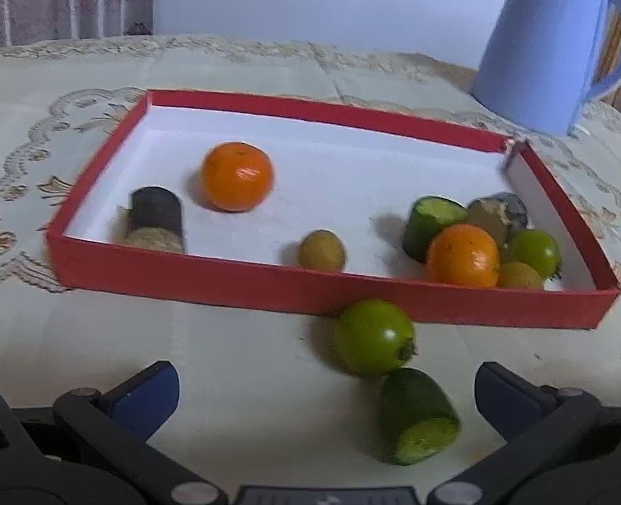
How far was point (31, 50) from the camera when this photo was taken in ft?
1.579

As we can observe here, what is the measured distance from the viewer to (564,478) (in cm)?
5.6

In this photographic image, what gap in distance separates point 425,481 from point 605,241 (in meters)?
0.279

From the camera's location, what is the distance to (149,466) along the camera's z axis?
0.222ft

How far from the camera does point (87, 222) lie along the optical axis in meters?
0.228

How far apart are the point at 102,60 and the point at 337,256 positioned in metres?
0.427

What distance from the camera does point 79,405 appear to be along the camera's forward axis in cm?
8.6

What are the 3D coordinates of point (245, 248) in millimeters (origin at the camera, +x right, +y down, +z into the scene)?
(-36, -2, 243)

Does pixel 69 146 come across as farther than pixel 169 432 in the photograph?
Yes

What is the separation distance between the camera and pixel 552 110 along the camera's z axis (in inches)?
19.23

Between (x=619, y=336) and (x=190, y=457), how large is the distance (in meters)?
0.256

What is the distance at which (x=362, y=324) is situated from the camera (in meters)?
0.180

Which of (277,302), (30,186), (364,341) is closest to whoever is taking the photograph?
(364,341)

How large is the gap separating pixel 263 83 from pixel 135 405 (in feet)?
1.340

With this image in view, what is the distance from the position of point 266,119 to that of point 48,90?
0.820 ft

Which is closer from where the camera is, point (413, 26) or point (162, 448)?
point (162, 448)

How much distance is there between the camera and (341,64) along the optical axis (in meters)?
0.550

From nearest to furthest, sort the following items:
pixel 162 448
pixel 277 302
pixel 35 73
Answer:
pixel 162 448 < pixel 277 302 < pixel 35 73

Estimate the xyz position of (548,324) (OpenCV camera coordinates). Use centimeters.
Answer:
(13.5, 4.1, 22.8)

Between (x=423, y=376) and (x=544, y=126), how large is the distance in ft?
1.530

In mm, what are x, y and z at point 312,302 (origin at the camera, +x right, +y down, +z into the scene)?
(1, 23, 207)

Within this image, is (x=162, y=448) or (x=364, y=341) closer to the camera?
(x=162, y=448)

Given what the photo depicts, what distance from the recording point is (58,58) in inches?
18.05
